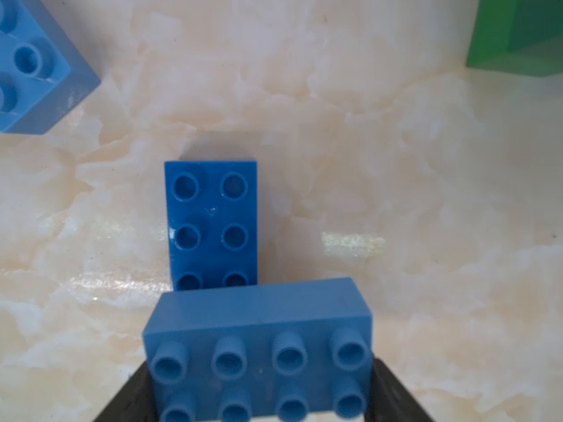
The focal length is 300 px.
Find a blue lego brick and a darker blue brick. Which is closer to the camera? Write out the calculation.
Blue lego brick: at (258, 351), depth ≈ 8.2 cm
Darker blue brick: at (211, 223), depth ≈ 10.3 cm
Depths: 8.2 < 10.3
Closer to the camera: blue lego brick
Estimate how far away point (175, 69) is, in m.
0.114
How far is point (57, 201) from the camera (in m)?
0.122
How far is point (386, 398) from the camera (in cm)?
7.7
